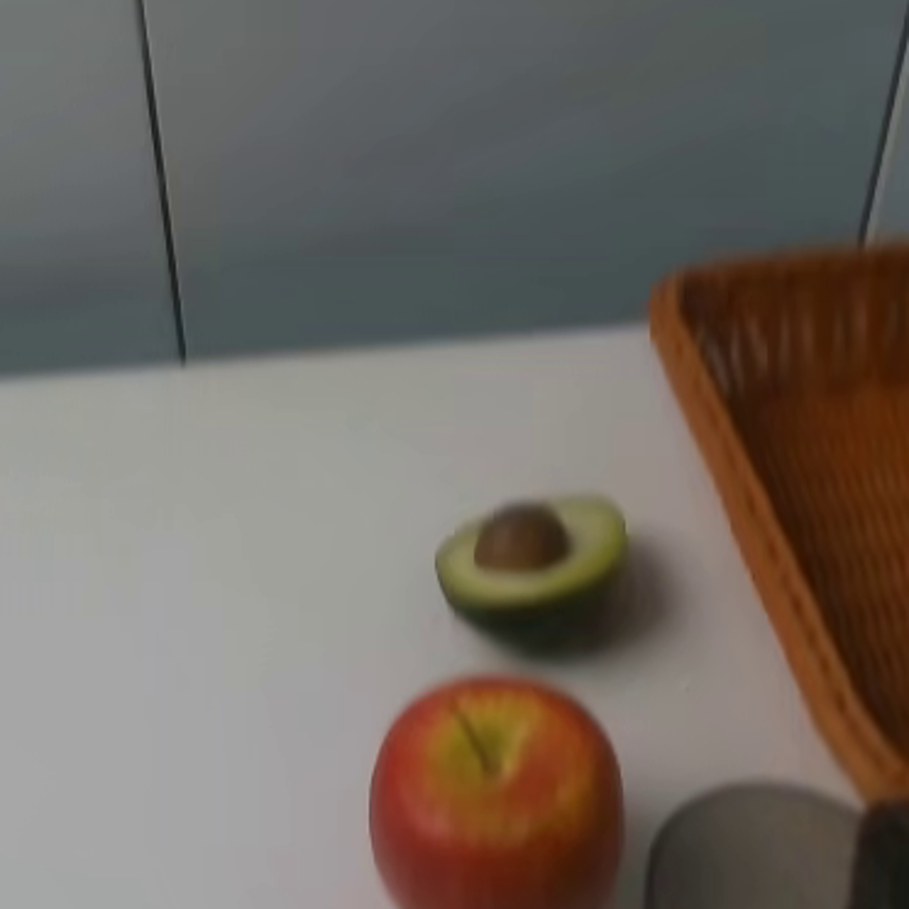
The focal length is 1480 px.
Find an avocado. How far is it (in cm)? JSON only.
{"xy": [531, 565], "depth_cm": 54.1}
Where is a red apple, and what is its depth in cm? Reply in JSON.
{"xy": [494, 822], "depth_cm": 42.9}
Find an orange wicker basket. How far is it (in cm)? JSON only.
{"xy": [885, 524], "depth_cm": 58.5}
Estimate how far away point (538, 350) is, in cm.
71.1
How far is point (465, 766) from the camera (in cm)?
44.3
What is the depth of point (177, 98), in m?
0.675
